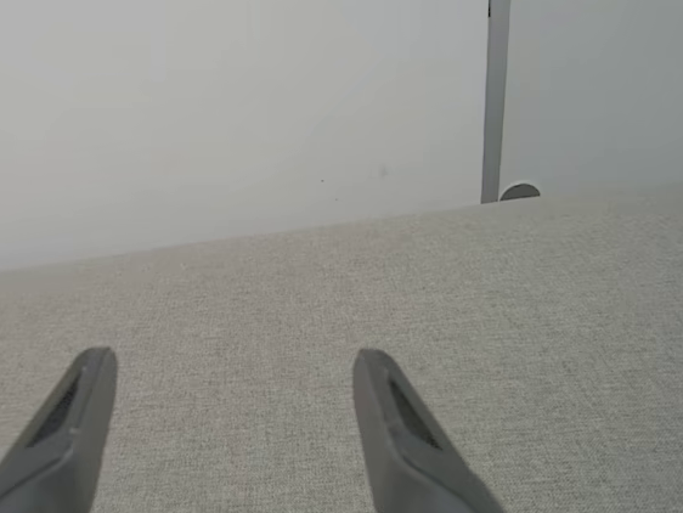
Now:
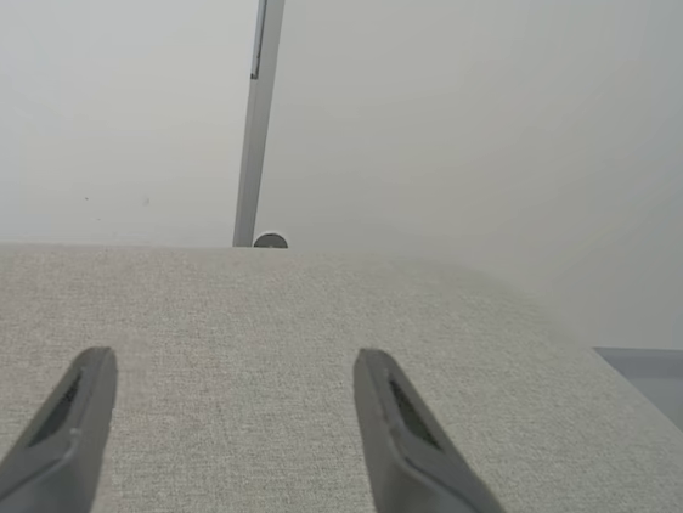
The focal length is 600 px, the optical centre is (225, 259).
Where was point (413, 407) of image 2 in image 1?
on the gripper
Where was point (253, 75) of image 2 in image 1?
[485, 15]
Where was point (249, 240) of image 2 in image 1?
[496, 194]
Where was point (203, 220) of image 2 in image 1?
[445, 181]
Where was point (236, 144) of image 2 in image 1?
[474, 93]
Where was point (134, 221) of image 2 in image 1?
[371, 194]
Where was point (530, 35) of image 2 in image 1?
out of view
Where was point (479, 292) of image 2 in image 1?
out of view
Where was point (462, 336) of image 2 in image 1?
out of view
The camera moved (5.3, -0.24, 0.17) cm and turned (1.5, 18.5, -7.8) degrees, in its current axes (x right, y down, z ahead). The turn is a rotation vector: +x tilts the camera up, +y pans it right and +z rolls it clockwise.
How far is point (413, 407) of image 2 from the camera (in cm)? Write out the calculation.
Match in image 1: it moves with the camera, so can't triangulate
Depth: about 8.9 cm
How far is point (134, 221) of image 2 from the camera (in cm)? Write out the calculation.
Match in image 1: (371, 194)
Lens distortion: small
Without the rotation = (371, 194) rotated by (-1.5, -18.5, 7.8) degrees = (181, 218)
Shift in x = 181 - 134 = 47 px
Pixels from centre = 181 - 225 = -44 px
Depth = (focal length * move right - pixels from centre * move ahead) / shift = (600 * 5.3 - (-44) * 0.17) / 47 = (3180 - (-7.48)) / 47 = 3187.48 / 47 = 67.8 cm
